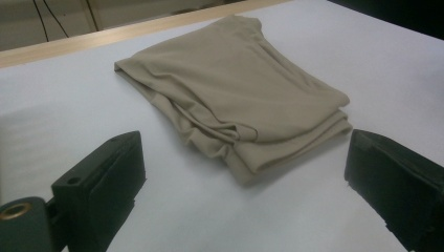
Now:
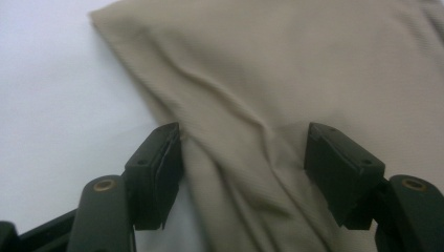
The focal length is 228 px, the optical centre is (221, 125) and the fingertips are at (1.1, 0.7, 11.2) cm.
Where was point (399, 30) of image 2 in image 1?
[247, 51]
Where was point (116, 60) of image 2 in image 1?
[128, 82]
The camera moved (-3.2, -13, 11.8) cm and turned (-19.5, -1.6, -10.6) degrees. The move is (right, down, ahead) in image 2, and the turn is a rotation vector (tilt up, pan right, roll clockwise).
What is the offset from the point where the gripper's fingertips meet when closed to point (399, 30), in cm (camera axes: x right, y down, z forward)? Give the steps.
In image 1: (247, 51)
Lens distortion: small
Corrected for the turn = (247, 51) rotated by (19.5, 1.6, 10.6) degrees = (283, -41)
Parallax in x = 283 - 399 = -116 px
Pixels from centre = 283 - 221 = 62 px
Depth = (focal length * move right - pixels from centre * move ahead) / parallax = (228 * (-3.2) - 62 * 11.8) / (-116) = (-729.6 - 731.6) / (-116) = -1461.2 / (-116) = 12.6 cm
Right of the camera: about 10.0 cm
Down from the camera: about -5.3 cm
From the fingertips = (right, down, depth) - fingertips = (10.0, -5.3, 12.6) - (1.1, 0.7, 11.2) = (8.9, -6.0, 1.4) cm
Between the fingers? no
